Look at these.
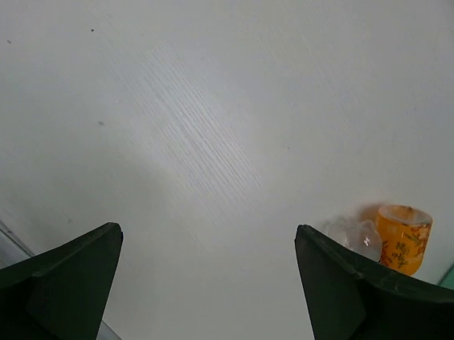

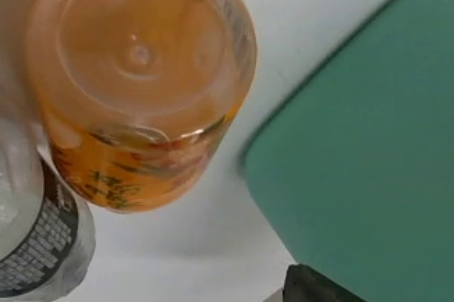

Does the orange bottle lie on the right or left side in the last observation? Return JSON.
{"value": "left"}
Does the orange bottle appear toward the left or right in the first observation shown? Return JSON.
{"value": "right"}
